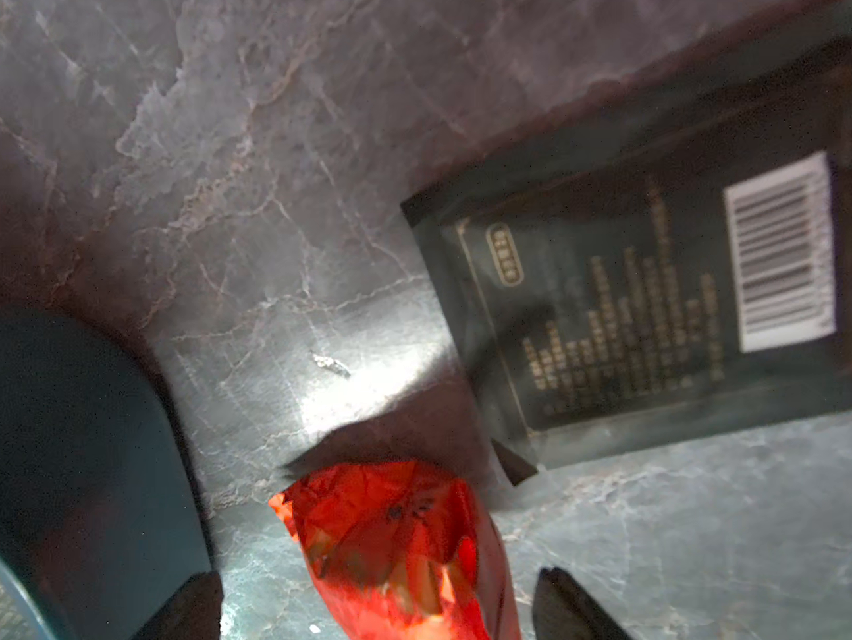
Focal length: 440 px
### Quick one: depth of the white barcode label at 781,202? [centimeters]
8.5

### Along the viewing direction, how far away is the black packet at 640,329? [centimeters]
10.0

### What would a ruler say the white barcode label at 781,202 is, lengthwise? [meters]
0.036

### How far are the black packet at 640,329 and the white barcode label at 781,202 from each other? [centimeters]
3.2

